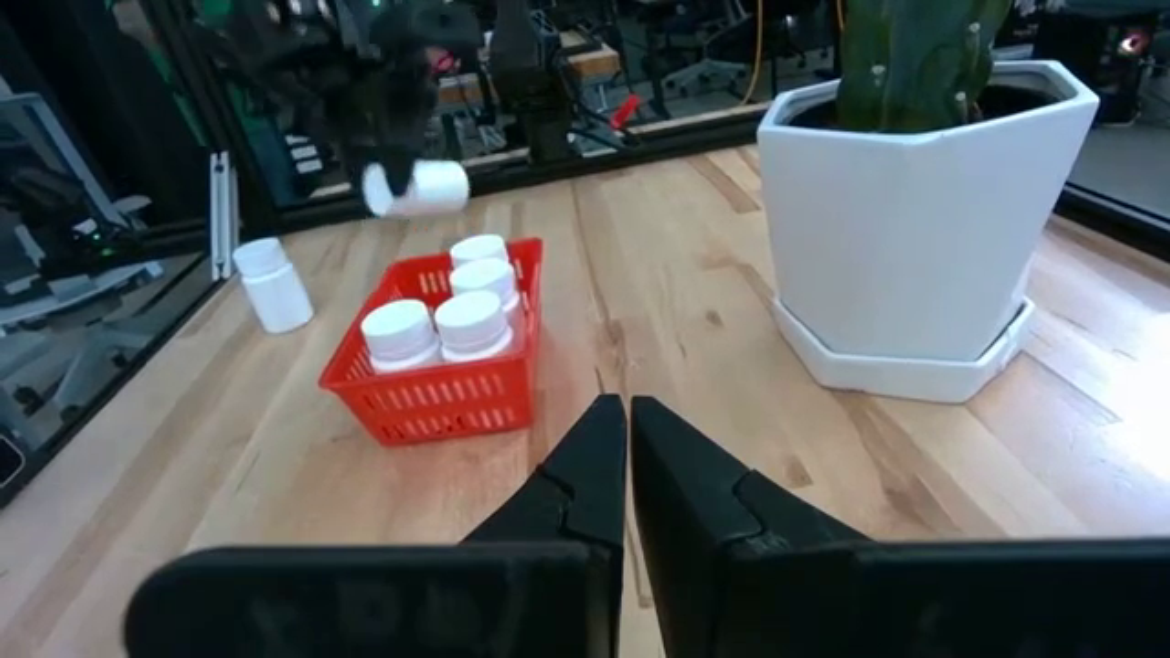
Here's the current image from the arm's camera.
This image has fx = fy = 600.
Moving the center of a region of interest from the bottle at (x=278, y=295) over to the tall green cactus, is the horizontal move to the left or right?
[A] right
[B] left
A

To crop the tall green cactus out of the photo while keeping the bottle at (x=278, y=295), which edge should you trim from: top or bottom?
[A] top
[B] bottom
A

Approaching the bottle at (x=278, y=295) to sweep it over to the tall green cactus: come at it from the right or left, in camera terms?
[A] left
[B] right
A

